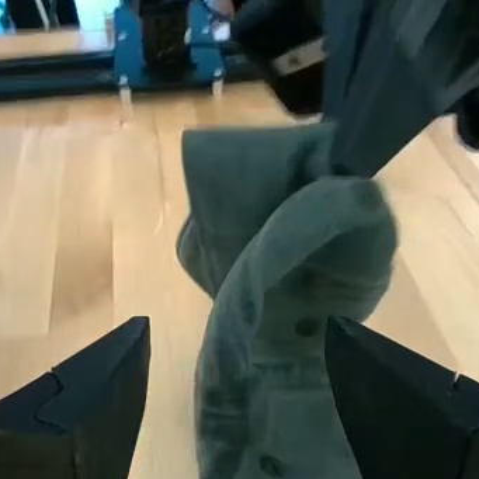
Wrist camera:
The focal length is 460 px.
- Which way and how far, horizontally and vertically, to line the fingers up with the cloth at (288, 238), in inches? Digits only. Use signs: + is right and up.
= 0.5, 0.8
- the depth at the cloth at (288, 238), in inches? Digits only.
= 4.7
